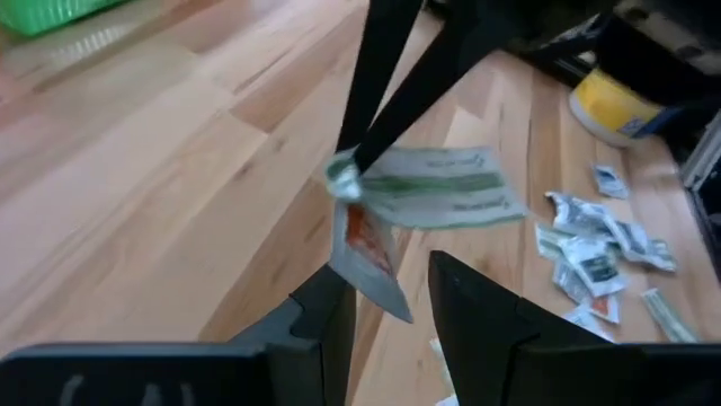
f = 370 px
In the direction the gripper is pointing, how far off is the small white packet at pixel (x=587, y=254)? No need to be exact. 18 cm
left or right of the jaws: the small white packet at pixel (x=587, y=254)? Right
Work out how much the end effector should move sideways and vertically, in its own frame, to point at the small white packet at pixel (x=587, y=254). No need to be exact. Right: 18 cm, down: 9 cm
